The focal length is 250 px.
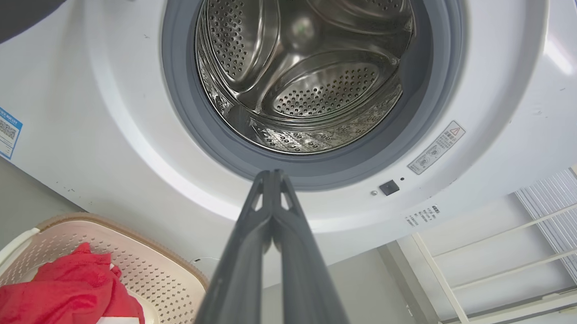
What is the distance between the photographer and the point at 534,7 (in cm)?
23.2

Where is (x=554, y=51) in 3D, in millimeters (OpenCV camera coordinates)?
(265, -111, 248)

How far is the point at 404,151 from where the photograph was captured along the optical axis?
0.349 metres

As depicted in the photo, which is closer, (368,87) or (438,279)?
(368,87)

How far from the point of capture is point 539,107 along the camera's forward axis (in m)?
0.281

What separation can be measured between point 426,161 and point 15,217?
0.656m

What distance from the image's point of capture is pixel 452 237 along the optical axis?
180.8 centimetres

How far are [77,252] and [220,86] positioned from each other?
0.494m

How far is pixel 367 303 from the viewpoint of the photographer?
1141mm

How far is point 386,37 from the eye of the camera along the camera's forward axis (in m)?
0.609

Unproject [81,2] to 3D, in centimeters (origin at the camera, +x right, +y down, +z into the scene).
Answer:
(-22.0, -17.0, 24.9)

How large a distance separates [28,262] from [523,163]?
0.688 meters

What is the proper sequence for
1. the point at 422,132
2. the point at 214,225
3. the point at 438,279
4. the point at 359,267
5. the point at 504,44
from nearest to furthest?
the point at 504,44 < the point at 422,132 < the point at 214,225 < the point at 359,267 < the point at 438,279

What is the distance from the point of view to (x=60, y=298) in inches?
11.08

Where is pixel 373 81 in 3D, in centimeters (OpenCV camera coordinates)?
(22.6, -21.5, 68.6)

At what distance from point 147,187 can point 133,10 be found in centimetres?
25.3

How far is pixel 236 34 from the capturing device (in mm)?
631

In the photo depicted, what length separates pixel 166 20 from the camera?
27.0 centimetres

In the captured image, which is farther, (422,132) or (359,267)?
(359,267)

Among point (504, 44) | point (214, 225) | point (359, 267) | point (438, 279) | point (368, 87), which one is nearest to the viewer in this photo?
point (504, 44)

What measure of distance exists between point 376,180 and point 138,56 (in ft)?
1.186

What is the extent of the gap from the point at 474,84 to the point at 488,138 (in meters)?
0.074
